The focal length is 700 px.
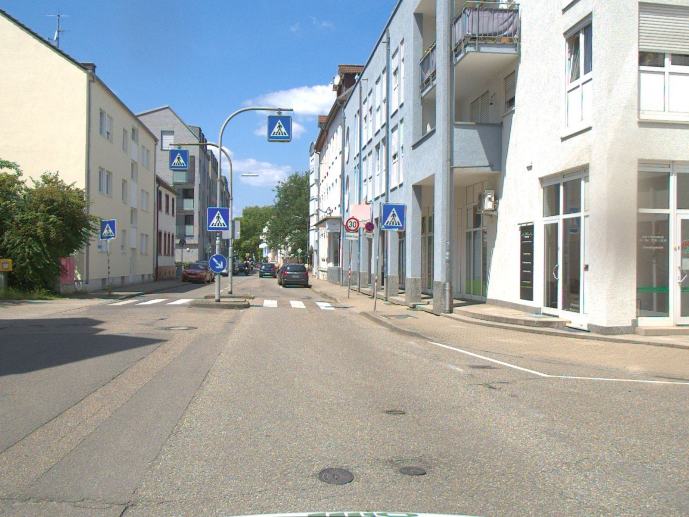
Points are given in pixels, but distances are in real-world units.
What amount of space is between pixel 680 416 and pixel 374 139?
83.1 feet

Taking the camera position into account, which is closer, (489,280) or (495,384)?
(495,384)

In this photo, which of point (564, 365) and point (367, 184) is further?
point (367, 184)

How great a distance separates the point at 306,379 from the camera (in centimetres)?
927

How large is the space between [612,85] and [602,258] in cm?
325

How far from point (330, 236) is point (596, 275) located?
3898cm

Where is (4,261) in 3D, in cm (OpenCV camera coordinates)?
(-1363, 12, 2754)

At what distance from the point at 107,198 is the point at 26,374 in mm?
27189

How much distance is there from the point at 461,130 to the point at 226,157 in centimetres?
1262

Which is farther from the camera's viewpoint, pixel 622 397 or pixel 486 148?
pixel 486 148

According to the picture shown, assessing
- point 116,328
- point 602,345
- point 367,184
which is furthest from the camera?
point 367,184

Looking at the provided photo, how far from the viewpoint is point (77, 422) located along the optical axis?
260 inches

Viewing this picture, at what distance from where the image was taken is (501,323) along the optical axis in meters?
16.5

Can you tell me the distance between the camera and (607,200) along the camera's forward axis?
1390 cm

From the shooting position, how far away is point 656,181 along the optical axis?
16407 millimetres

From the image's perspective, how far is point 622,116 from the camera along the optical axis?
1389 cm

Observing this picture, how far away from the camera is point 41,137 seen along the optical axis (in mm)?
31180

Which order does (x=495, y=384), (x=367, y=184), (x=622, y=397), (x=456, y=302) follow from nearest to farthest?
1. (x=622, y=397)
2. (x=495, y=384)
3. (x=456, y=302)
4. (x=367, y=184)

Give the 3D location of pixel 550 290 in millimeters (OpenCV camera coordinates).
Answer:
(5046, 734, 17206)

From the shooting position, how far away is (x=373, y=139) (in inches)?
1264

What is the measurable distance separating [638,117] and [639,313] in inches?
158

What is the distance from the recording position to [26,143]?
31.1m

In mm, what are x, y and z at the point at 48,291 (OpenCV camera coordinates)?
(-12104, 1293, 28136)
